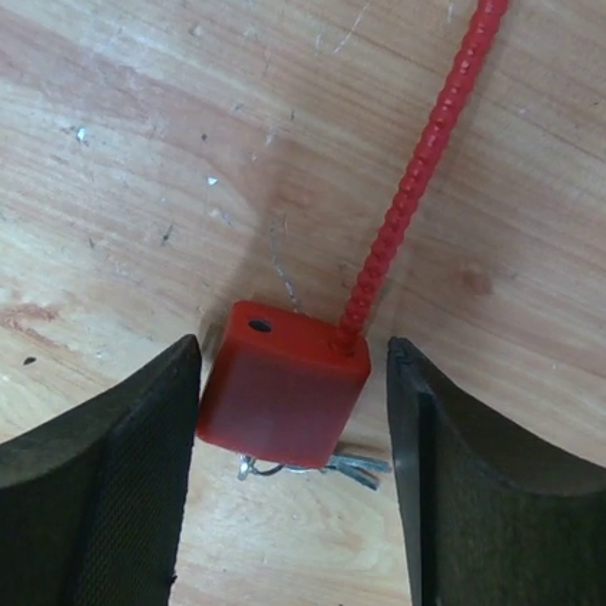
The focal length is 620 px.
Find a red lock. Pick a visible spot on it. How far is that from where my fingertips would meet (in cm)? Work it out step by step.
Where the fingertips would meet: at (296, 353), depth: about 14.9 cm
Red lock: at (282, 390), depth: about 13.7 cm
Ahead = object depth - fingertip depth = 13.7 - 14.9 = -1.2 cm
Right of the fingertips: about -0.2 cm
Down from the fingertips: about 0.7 cm
Straight-line distance = sqrt(ahead^2 + right^2 + down^2) = sqrt((-1.2)^2 + (-0.2)^2 + 0.7^2) = 1.4 cm
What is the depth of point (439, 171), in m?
0.131
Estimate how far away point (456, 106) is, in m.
0.123
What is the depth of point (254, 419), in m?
0.140
